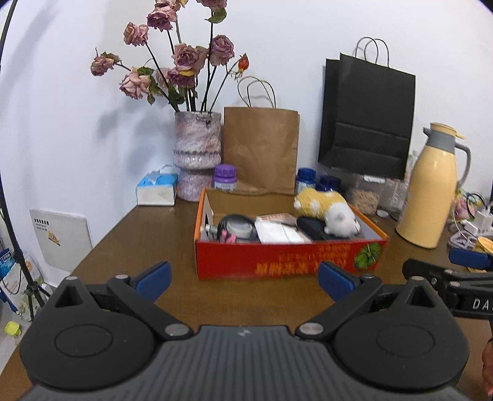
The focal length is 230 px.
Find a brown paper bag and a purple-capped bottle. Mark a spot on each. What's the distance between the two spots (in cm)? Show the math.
Brown paper bag: at (261, 137), depth ≈ 59.1 cm
Purple-capped bottle: at (225, 173), depth ≈ 57.7 cm
Difference in the image plane ≈ 13.6 cm
Depth difference = 59.1 − 57.7 = 1.4 cm
Straight-line distance = √(difference in the image plane² + depth difference²) = √(13.6² + 1.4²) = 13.7 cm
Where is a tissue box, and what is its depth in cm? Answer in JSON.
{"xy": [156, 190], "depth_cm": 55.7}
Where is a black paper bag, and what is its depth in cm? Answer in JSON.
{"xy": [368, 99], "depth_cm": 50.9}
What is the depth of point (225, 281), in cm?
33.7
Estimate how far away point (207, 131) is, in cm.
54.5
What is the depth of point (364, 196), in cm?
61.1
